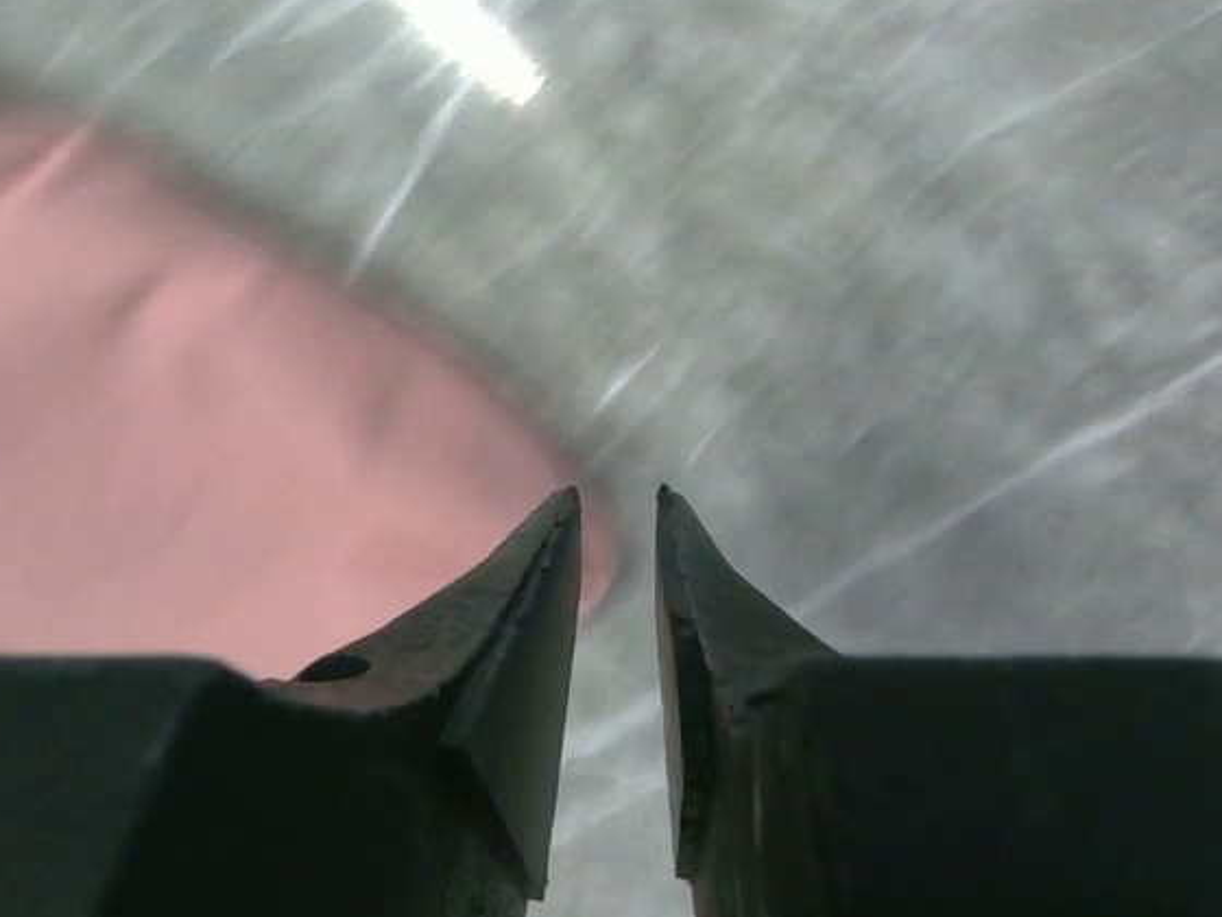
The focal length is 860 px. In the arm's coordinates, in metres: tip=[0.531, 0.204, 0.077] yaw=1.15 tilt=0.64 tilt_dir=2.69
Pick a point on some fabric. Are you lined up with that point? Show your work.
Fabric: pixel (204, 457)
Going straight down, the gripper lands at: (619, 427)
Gap right in the image ≈ -0.092 m
Gap up in the image ≈ -0.003 m
Image right, in the arm's axes = (cos(yaw), sin(yaw)) = (cos(1.15), sin(1.15)) = (0.408, 0.913)
Image up, in the arm's axes = (-sin(yaw), cos(yaw)) = (-0.913, 0.408)
Move = gap right × image right + gap up × image up = -0.092 × (0.408, 0.913) + (-0.003) × (-0.913, 0.408) = (-0.035, -0.085) m
Goal = tip + move = (0.531, 0.204) + (-0.035, -0.085) = (0.496, 0.119) m
Distance to move = √((-0.035)² + (-0.085)²) = 0.092 m
Lined up (within 0.02 m)? 0.092 ≥ 0.02, so no
